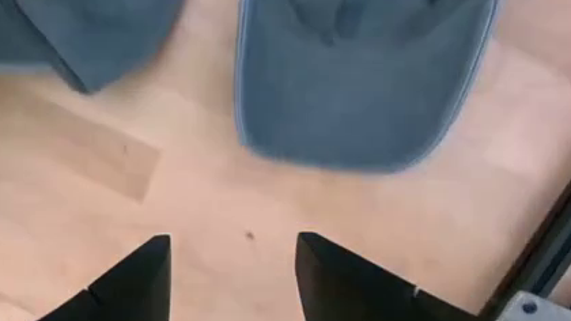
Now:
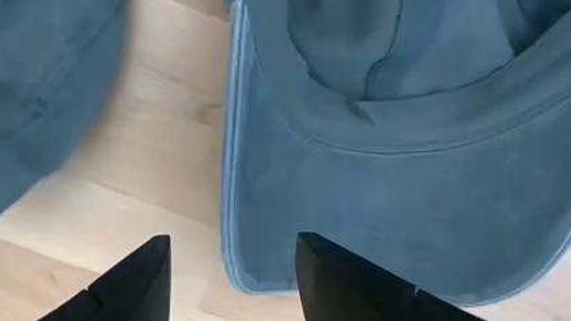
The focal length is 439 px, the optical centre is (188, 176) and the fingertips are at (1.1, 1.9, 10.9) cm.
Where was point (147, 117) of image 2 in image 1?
[193, 44]
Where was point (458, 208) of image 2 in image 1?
[387, 105]
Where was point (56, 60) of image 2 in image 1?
[144, 2]
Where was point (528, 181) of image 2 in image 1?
[428, 85]
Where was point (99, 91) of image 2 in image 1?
[167, 23]
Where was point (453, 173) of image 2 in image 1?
[384, 81]
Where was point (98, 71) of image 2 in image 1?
[167, 11]
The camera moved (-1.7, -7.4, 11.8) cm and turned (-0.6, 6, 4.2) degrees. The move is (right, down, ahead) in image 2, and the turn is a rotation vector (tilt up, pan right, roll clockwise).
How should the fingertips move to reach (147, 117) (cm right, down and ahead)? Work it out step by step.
Match in image 1: (193, 44)
Lens distortion: small
Corrected for the turn = (193, 44) rotated by (0.6, -6, -4.2) degrees = (137, 40)
Disparity in y = 40 - 117 = -77 px
Pixels from centre = 40 - 176 = -136 px
Depth = (focal length · move down - pixels from centre · move ahead) / disparity = (439 · (-7.4) - (-136) · 11.8) / (-77) = (-3248.6 - (-1604.8)) / (-77) = -1643.8 / (-77) = 21.3 cm
Right of the camera = (x - centre x) · depth / focal length = (147 - 188) · 21.3 / 439 = -2.0 cm
Down from the camera = (y - centre y) · depth / focal length = (117 - 176) · 21.3 / 439 = -2.9 cm
Offset = (right, down, depth) - fingertips = (-2.0, -2.9, 21.3) - (1.1, 1.9, 10.9) = (-3.1, -4.8, 10.4) cm
Between the fingers? no
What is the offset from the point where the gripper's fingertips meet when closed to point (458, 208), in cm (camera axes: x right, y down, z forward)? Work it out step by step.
Match in image 1: (387, 105)
Lens distortion: small
Corrected for the turn = (387, 105) rotated by (0.6, -6, -4.2) degrees = (329, 91)
Disparity in x = 329 - 458 = -129 px
Pixels from centre = 329 - 188 = 141 px
Depth = (focal length · move right - pixels from centre · move ahead) / disparity = (439 · (-1.7) - 141 · 11.8) / (-129) = (-746.3 - 1663.8) / (-129) = -2410.1 / (-129) = 18.7 cm
Right of the camera = (x - centre x) · depth / focal length = (458 - 188) · 18.7 / 439 = 11.5 cm
Down from the camera = (y - centre y) · depth / focal length = (208 - 176) · 18.7 / 439 = 1.4 cm
Offset = (right, down, depth) - fingertips = (11.5, 1.4, 18.7) - (1.1, 1.9, 10.9) = (10.4, -0.5, 7.8) cm
Between the fingers? no
